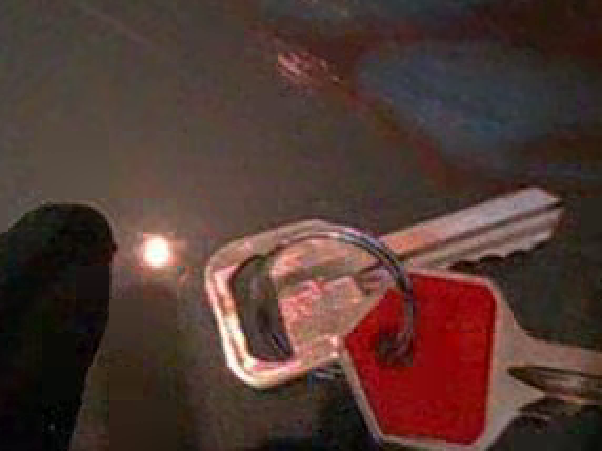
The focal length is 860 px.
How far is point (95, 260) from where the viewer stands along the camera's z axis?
0.097 meters

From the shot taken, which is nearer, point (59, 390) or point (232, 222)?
point (59, 390)

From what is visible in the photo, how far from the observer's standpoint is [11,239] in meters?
0.088

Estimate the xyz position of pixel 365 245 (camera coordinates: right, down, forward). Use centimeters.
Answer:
(0.9, 0.3, 11.6)

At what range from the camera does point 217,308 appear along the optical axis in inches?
4.75

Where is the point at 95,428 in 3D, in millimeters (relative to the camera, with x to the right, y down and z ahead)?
(-28, 28, 121)

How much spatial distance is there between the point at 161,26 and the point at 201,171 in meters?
0.027

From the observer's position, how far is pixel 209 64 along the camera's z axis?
0.135m

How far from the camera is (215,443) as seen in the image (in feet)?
0.384

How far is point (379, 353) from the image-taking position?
0.375 ft

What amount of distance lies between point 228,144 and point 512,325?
0.163 feet

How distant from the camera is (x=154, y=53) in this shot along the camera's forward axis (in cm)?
13.7

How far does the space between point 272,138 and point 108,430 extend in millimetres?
48

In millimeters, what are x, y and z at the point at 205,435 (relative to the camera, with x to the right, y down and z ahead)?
(-13, 28, 118)

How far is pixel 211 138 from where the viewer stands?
5.16 inches

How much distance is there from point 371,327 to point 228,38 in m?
0.052

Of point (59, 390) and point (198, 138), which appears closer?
point (59, 390)

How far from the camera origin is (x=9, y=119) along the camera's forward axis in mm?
137

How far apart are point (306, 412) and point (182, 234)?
0.032m

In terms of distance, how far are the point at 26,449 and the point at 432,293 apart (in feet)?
0.189
